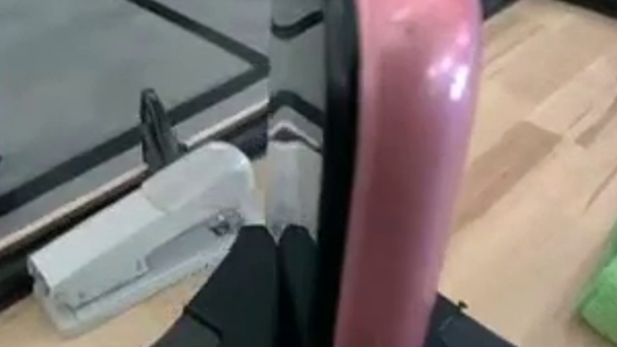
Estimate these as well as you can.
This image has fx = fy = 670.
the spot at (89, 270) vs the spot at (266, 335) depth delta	23 cm.
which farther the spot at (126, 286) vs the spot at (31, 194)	The spot at (31, 194).
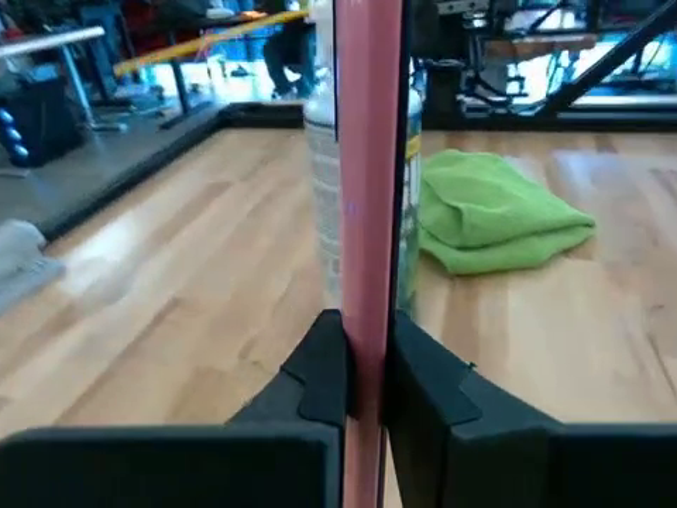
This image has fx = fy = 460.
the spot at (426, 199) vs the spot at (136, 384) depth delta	16 cm.
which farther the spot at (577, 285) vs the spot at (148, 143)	The spot at (148, 143).
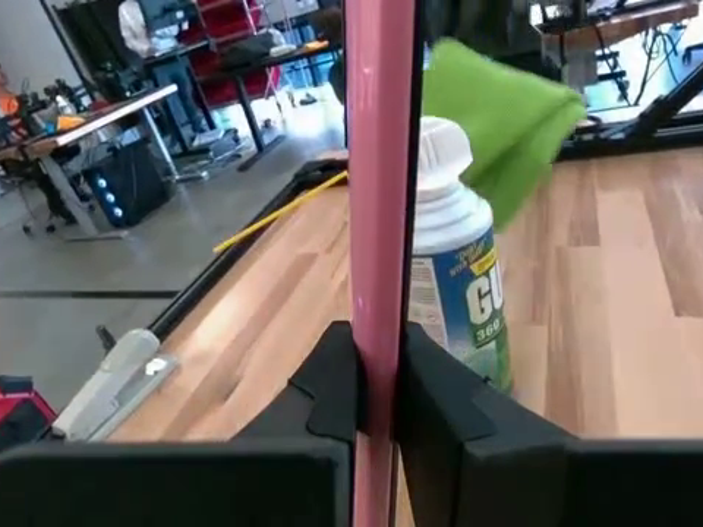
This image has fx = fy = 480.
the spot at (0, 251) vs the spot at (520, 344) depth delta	365 cm.
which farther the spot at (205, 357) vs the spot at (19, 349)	The spot at (19, 349).
